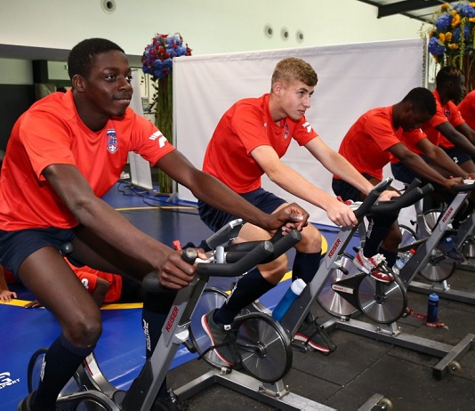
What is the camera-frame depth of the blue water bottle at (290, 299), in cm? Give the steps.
Edges: (302, 279), (274, 318)
True size parallel to the image plane ≈ 23.4 cm
Apparent size = sqrt((302 - 274)^2 + (318 - 279)^2) = 48 px
Focal length ≈ 530 px
Distance from the camera = focal length * true size / apparent size = 530 * 23.4 / 48 = 258.4 cm
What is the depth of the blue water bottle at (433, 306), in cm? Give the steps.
Edges: (433, 293), (431, 323)
True size parallel to the image plane ≈ 19.8 cm
Apparent size = sqrt((433 - 431)^2 + (323 - 293)^2) = 30 px
Distance from the camera = focal length * true size / apparent size = 530 * 19.8 / 30 = 349.8 cm
